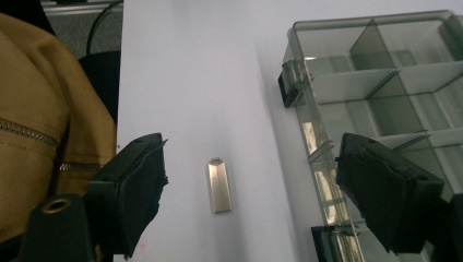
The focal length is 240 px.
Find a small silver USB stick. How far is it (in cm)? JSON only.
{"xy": [220, 186], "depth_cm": 16.7}
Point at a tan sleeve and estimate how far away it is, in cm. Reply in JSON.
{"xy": [33, 109], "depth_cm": 17.7}
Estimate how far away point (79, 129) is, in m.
0.22
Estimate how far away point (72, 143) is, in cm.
21.8
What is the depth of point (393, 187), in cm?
6.2
